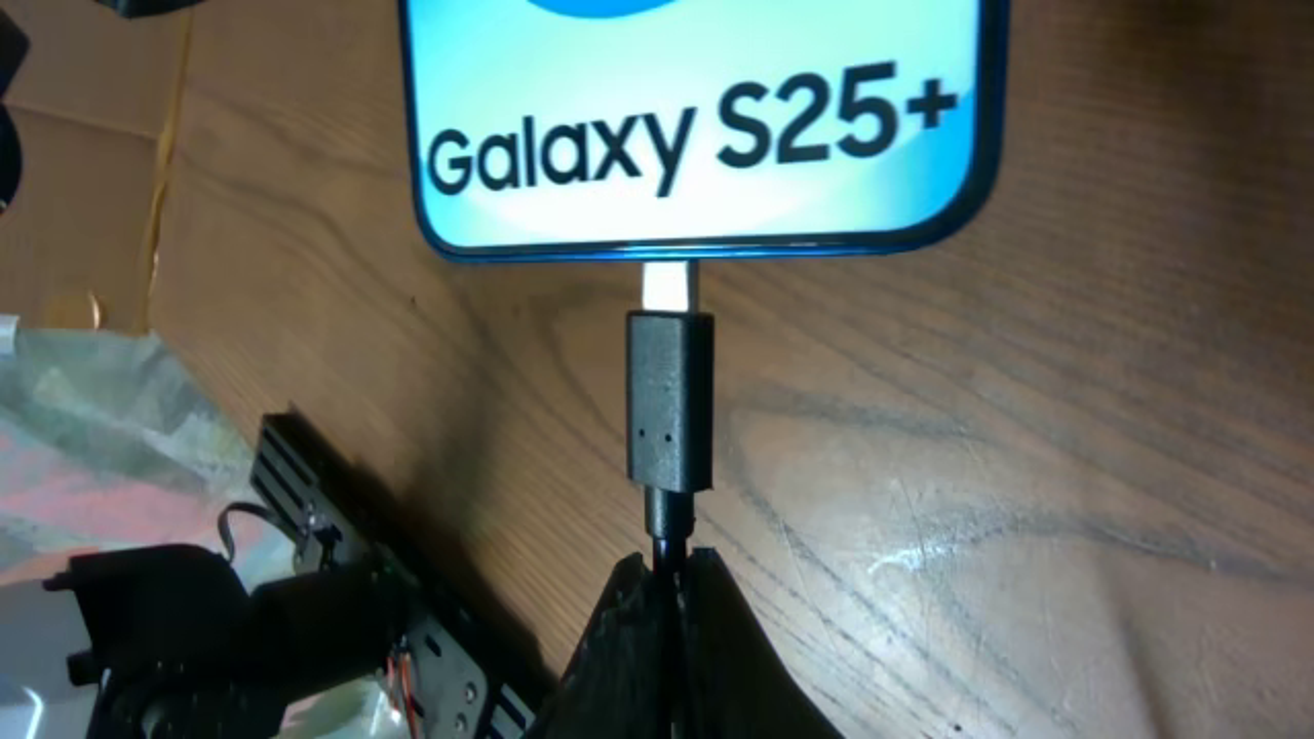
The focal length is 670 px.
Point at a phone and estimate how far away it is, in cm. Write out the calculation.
Pixel: (645, 130)
Endpoints: (409, 130), (1000, 130)
Apparent size = 1000 - 409 = 591 px
Physical size ≈ 6.6 cm
Distance from the camera = focal length × physical size / apparent size = 670 × 6.6 / 591 = 7.5 cm
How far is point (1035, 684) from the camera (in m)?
0.199
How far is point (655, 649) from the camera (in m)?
0.067
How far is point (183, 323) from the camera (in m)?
0.645
